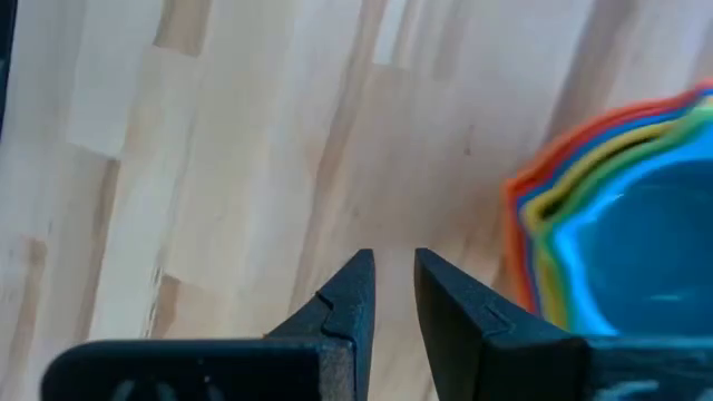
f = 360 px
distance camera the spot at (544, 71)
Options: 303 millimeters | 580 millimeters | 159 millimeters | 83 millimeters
159 millimeters
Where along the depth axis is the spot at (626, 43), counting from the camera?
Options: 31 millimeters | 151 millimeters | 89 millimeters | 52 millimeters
151 millimeters
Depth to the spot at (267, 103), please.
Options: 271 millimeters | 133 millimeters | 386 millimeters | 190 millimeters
190 millimeters
